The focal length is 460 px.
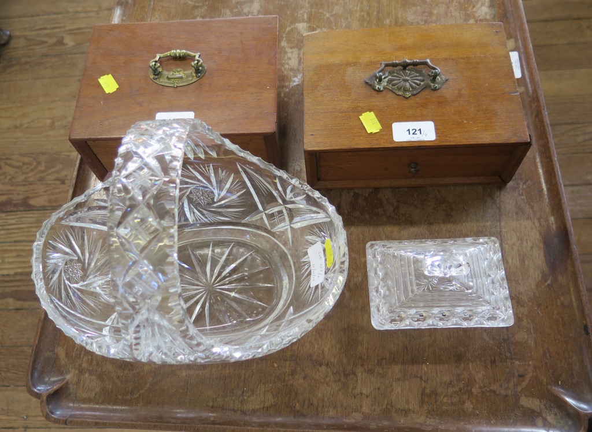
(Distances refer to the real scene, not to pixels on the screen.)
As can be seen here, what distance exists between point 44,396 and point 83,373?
54 mm

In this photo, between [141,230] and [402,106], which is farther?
[402,106]

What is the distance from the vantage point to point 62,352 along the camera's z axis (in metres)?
0.68

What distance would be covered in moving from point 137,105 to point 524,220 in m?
0.63

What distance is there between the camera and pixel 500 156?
2.31 ft

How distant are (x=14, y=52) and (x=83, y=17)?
0.21 meters

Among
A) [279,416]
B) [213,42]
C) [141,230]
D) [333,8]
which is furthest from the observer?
[333,8]

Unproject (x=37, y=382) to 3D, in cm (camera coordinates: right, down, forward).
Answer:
(-36, 24, 65)

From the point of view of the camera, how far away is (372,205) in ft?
2.52

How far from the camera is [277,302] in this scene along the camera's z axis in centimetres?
67

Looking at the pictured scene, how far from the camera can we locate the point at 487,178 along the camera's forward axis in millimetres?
761

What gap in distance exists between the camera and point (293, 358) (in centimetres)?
67

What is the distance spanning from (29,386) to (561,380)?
0.74m

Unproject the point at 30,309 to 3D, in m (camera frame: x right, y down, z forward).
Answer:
(-0.59, 0.21, 1.03)

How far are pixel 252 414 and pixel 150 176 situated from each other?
0.36 m

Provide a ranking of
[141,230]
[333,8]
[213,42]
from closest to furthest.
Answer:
[141,230]
[213,42]
[333,8]

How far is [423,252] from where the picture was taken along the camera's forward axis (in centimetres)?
70

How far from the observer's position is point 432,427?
2.02 feet

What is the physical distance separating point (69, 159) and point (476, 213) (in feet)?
3.10

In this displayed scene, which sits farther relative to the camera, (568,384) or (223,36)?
(223,36)

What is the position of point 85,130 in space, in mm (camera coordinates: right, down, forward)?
(-317, -129, 699)

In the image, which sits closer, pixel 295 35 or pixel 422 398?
pixel 422 398

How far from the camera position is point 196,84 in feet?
2.38
